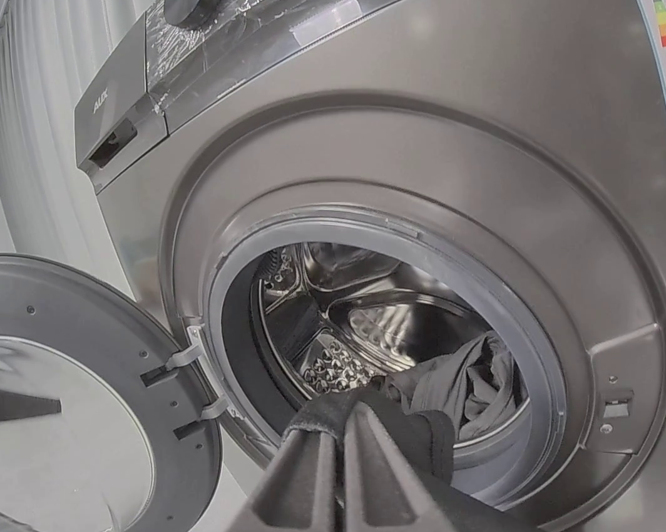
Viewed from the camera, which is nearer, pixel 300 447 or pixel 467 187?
pixel 300 447

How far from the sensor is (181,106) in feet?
0.722

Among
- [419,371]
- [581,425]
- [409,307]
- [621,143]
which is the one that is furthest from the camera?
[409,307]

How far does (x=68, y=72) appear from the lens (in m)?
1.153

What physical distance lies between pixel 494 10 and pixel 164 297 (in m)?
0.394

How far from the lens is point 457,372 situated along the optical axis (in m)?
0.417

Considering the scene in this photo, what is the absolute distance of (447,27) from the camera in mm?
123

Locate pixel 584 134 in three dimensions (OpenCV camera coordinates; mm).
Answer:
(115, -57, 116)

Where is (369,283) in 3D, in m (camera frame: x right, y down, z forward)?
(0.064, 0.031, 0.572)

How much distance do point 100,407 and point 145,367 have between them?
0.249ft

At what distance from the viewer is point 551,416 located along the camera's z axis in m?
0.183

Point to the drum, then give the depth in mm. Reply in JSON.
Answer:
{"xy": [330, 311], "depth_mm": 657}

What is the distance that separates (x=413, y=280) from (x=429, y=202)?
0.368 m

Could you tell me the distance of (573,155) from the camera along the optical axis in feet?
0.406

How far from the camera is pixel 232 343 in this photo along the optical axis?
341 millimetres

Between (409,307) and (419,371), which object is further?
(409,307)

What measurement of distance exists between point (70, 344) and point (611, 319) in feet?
1.489

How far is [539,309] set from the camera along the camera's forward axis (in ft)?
0.547
